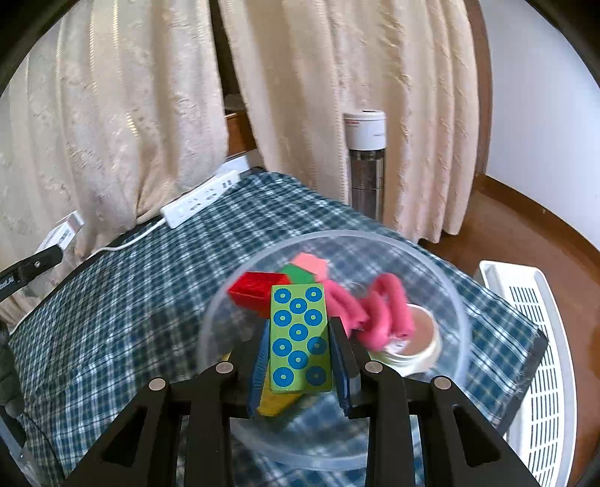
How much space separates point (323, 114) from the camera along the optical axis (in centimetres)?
42.3

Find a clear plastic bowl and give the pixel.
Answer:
(431, 281)

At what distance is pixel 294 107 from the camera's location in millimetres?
442

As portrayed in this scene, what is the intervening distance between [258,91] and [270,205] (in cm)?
30.6

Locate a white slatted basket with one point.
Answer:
(548,399)

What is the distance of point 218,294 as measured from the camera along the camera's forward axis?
21.4 cm

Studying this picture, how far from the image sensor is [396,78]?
0.51m

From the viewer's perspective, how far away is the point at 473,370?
0.450 ft

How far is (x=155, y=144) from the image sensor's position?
15.17 inches

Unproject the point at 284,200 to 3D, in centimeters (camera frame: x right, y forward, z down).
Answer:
(-3.1, 39.9, -11.2)

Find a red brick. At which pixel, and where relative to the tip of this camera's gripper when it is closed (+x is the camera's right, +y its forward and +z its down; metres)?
(255, 290), offset (-0.041, 0.067, -0.013)

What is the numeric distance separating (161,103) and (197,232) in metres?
0.31

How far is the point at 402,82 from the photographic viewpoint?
1.646 feet

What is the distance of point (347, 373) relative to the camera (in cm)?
7.4

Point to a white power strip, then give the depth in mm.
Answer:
[201, 199], 429 mm

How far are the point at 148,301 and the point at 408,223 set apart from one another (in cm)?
113.3

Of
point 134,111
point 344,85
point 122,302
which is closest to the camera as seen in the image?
point 122,302

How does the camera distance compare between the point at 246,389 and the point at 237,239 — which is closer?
the point at 246,389

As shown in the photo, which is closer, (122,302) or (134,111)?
(122,302)

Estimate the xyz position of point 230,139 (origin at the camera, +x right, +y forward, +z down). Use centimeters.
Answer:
(-17.5, 49.4, -30.6)

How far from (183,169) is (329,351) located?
0.40m
